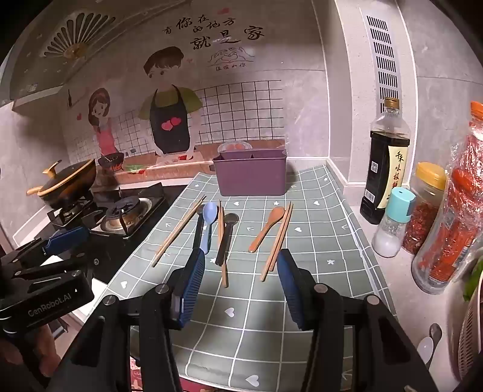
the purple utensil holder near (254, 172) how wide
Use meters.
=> 0.179 m
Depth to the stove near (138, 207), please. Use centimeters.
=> The stove near (138, 207) sits about 47.1 cm away.
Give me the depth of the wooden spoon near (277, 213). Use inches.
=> Around 15.9 in.
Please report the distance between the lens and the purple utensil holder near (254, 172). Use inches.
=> Around 18.1 in.
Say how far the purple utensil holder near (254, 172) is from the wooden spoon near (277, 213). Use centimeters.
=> Just about 12.4 cm.
